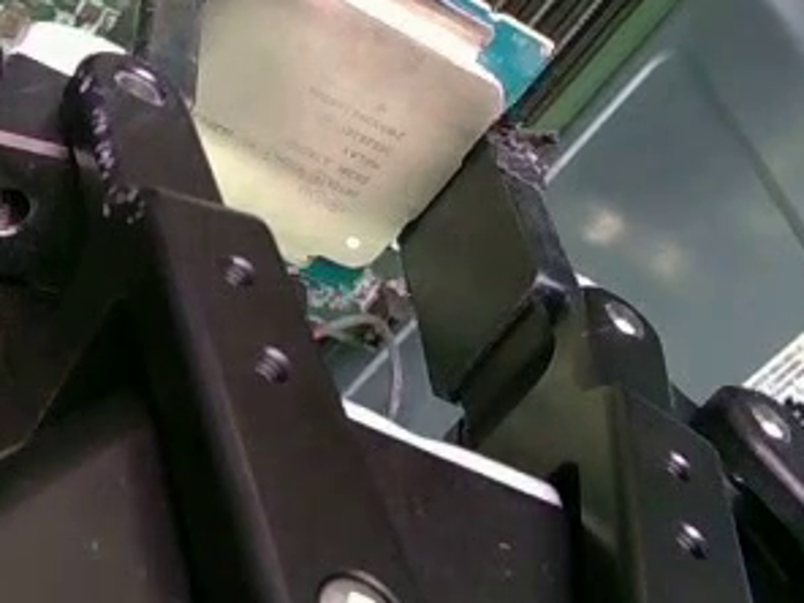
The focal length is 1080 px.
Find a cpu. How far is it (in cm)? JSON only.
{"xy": [343, 88], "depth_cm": 14.4}
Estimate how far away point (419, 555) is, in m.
0.08
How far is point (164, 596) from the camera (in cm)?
6.5
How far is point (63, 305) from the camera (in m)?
0.10
